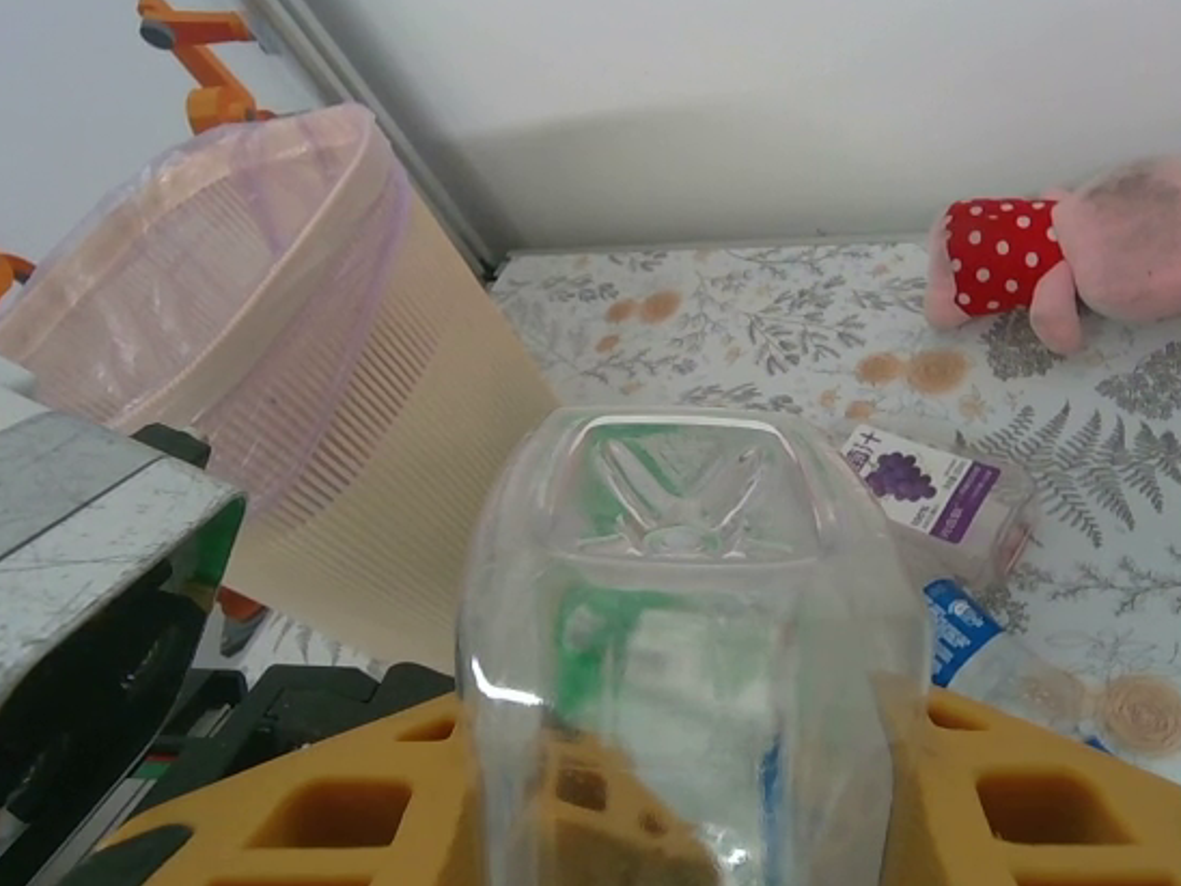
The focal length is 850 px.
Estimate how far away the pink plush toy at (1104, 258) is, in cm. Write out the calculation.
Physical size ≈ 8.5 cm
Edges: (1088, 183), (1119, 320)
Size in pixels = √((1119 - 1088)² + (320 - 183)²) = 140 px
Depth = focal length · physical size / size in pixels = 850 · 8.5 / 140 = 51.6 cm
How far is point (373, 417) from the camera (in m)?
0.433
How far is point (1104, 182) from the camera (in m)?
0.506
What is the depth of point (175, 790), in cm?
12.9
